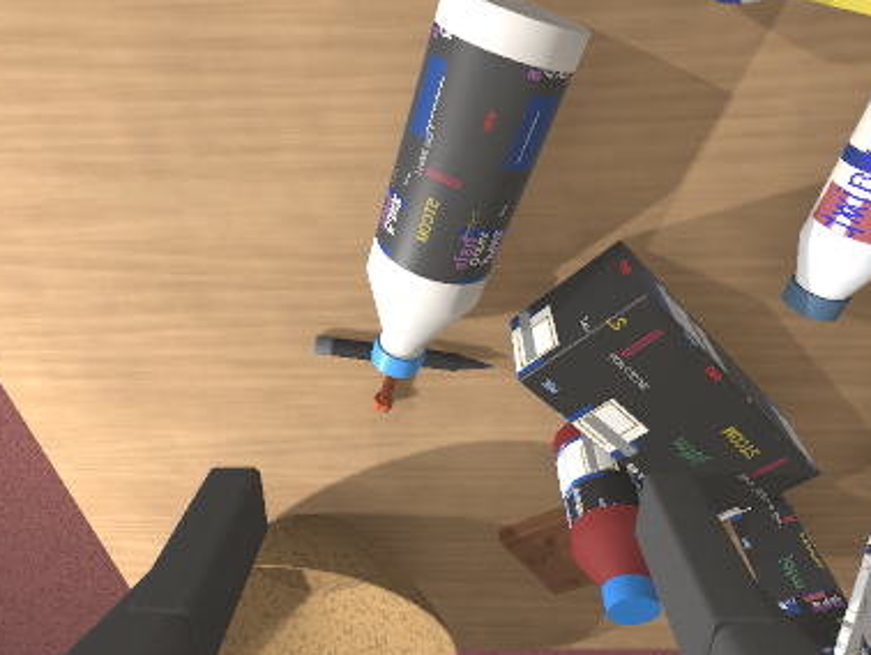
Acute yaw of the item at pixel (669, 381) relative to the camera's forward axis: 48 deg
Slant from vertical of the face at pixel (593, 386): 90 deg
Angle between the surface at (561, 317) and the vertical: 0 deg
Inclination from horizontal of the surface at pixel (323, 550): 52 deg
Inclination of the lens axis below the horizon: 52 deg
